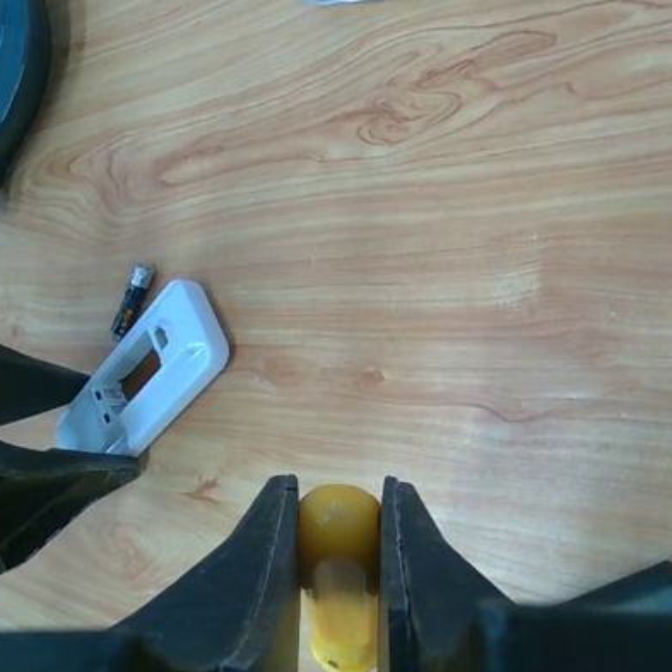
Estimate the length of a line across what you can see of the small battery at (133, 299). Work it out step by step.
Physical span ≈ 4.2 cm
Endpoints: (118, 338), (147, 265)
Apparent span = √((147 − 118)² + (338 − 265)²) = 79 px
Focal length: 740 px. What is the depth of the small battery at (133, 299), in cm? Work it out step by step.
Depth = focal length × physical span ÷ apparent span = 740 × 4.2 ÷ 79 = 39.3 cm
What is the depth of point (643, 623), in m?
0.034
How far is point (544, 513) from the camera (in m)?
0.247
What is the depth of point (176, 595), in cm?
8.6
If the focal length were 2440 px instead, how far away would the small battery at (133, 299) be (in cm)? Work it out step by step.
Depth = focal length × physical span ÷ apparent span = 2440 × 4.2 ÷ 79 = 129.7 cm
